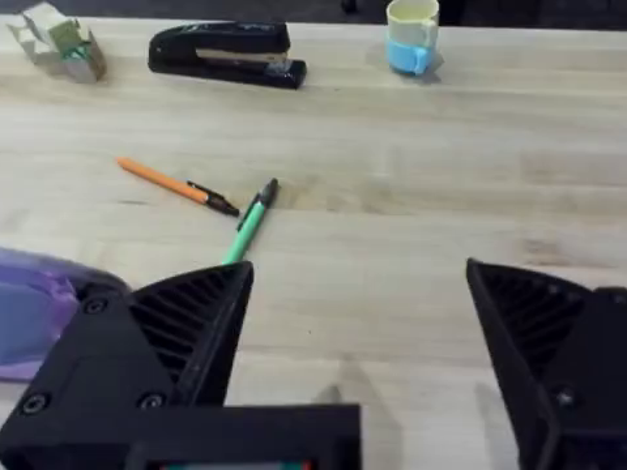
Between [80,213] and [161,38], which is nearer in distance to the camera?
[80,213]

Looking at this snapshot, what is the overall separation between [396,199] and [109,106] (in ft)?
1.112

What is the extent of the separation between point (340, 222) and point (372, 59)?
24.9 cm

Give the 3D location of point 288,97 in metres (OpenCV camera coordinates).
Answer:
(-0.028, -0.154, 0.534)

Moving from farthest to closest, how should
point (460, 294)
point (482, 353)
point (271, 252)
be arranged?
point (271, 252) > point (460, 294) > point (482, 353)

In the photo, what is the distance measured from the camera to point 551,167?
44.2 cm

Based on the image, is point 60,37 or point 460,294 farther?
point 60,37

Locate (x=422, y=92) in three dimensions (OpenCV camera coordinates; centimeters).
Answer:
(12.2, -16.0, 52.4)

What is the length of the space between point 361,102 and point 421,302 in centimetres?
25.0

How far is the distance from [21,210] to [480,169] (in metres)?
0.430

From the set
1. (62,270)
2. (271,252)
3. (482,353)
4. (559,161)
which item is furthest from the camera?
(559,161)

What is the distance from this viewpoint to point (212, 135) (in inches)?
19.90

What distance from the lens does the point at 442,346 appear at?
1.145ft

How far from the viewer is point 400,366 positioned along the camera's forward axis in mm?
344

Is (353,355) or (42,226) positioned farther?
(42,226)

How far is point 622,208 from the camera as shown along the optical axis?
407 millimetres

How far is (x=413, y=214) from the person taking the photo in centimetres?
42.2

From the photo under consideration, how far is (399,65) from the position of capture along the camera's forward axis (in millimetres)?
534

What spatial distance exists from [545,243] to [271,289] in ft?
0.767

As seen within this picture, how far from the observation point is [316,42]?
0.597 meters

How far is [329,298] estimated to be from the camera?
15.00 inches

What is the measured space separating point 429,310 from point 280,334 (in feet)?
0.381

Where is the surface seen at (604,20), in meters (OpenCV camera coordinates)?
(1.351, -1.003, 2.105)
